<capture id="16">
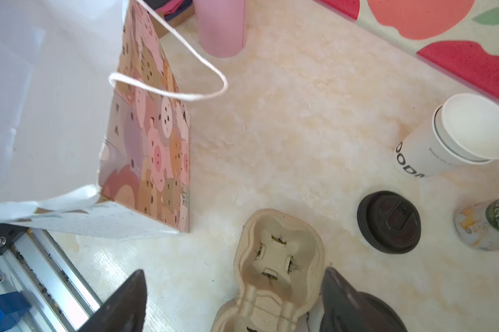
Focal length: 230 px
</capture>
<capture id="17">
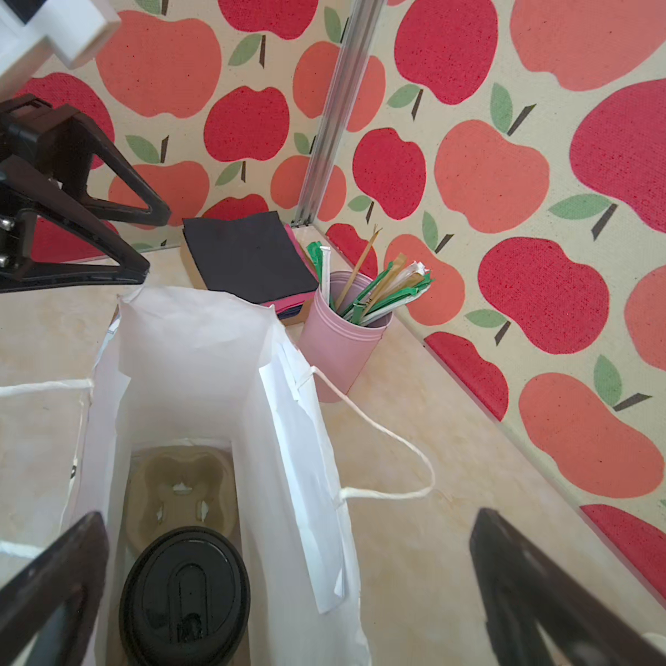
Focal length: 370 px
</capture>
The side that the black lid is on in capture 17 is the left.
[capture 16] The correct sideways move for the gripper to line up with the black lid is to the right.
